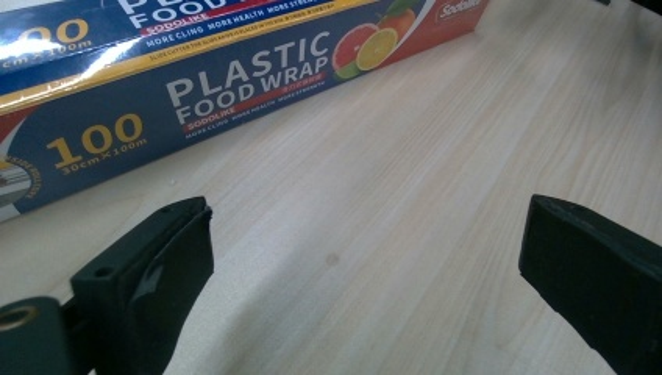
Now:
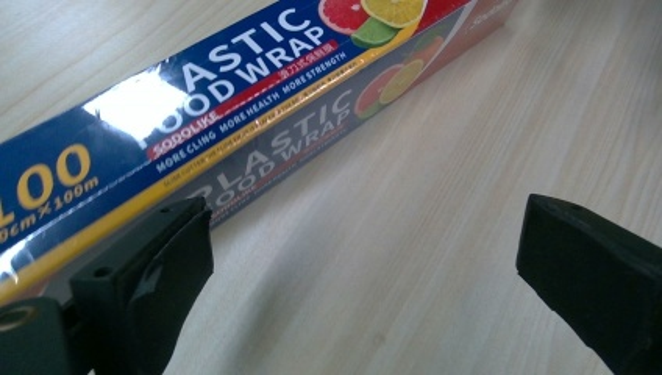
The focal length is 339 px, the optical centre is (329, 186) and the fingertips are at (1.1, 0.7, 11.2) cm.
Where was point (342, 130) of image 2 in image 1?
[320, 82]
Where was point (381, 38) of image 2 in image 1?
out of view
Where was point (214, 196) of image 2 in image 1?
[194, 98]
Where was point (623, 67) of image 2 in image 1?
[577, 76]
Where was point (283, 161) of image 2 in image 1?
[262, 91]
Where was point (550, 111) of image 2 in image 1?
[510, 98]
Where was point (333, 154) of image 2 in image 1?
[310, 104]
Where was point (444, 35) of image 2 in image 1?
[415, 10]
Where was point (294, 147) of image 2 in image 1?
[273, 78]
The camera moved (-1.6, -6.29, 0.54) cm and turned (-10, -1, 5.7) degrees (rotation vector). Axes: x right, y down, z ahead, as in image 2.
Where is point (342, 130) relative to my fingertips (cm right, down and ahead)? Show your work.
In image 1: (320, 82)
Lens distortion: small
Corrected for the turn = (320, 82) rotated by (10, 1, -5.7) degrees = (311, 14)
Disparity in y = 14 - 130 = -116 px
Pixels from centre = 14 - 186 = -172 px
Depth = (focal length * move down - pixels from centre * move ahead) / disparity = (339 * (-6.29) - (-172) * 0.54) / (-116) = (-2132.31 - (-92.88)) / (-116) = -2039.43 / (-116) = 17.6 cm
Right of the camera = (x - centre x) * depth / focal length = (342 - 329) * 17.6 / 339 = 0.7 cm
Down from the camera = (y - centre y) * depth / focal length = (130 - 186) * 17.6 / 339 = -2.9 cm
From the fingertips = (right, down, depth) - fingertips = (0.7, -2.9, 17.6) - (1.1, 0.7, 11.2) = (-0.4, -3.6, 6.4) cm
Between the fingers? no
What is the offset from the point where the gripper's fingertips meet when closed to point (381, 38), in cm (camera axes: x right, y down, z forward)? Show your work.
In image 1: out of view, so can't triangulate
Estimated depth ≈ 14.2 cm
Right of the camera = (x - centre x) * depth / focal length = (381 - 329) * 14.2 / 339 = 2.2 cm
Down from the camera = (y - centre y) * depth / focal length = (38 - 186) * 14.2 / 339 = -6.2 cm
From the fingertips = (right, down, depth) - fingertips = (2.2, -6.2, 14.2) - (1.1, 0.7, 11.2) = (1.1, -6.9, 3.0) cm
Between the fingers? no
